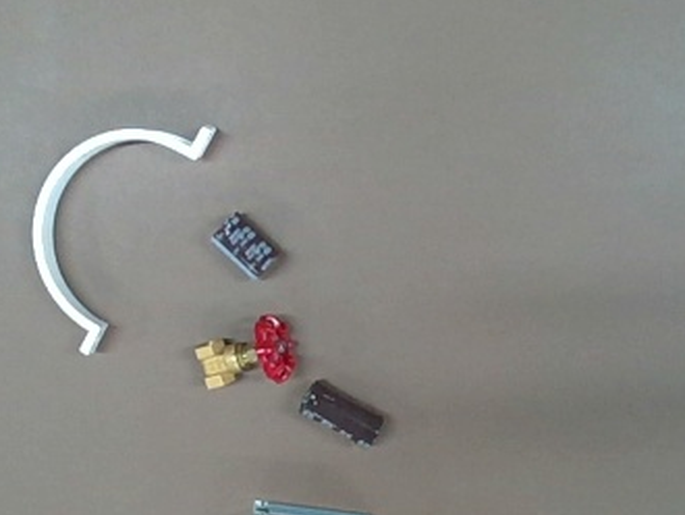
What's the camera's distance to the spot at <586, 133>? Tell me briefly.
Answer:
Around 0.623 m.
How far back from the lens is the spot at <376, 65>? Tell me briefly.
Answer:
The spot at <376, 65> sits about 0.619 m away.
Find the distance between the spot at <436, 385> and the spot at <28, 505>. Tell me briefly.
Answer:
Around 0.353 m, point to point.
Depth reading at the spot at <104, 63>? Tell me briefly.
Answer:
0.617 m from the camera.
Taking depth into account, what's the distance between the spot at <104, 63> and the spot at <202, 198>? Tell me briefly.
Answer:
0.126 m or so.
